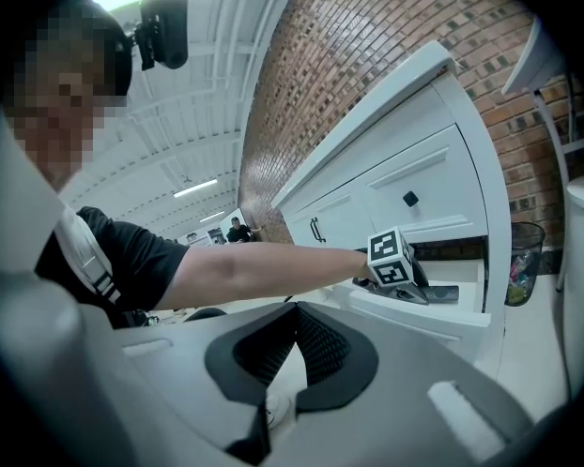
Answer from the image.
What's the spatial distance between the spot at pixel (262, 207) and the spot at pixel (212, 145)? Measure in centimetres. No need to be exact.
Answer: 173 cm
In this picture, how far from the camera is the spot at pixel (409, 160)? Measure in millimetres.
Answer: 236 mm
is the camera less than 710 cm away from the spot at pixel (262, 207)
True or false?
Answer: true
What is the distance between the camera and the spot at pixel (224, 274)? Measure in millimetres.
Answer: 211 mm
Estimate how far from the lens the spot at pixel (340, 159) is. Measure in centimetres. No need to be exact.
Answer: 40 cm
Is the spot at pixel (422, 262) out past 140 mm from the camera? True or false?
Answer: true
